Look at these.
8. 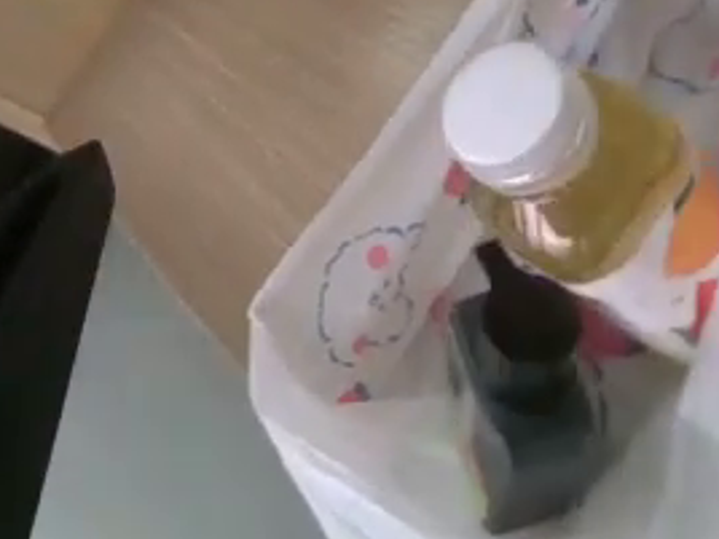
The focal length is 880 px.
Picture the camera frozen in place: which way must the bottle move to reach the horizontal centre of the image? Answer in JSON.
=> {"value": "left"}
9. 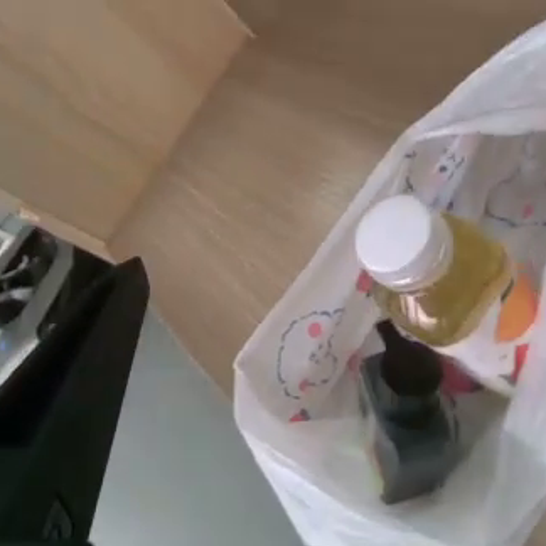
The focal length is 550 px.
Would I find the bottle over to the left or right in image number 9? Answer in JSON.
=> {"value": "right"}
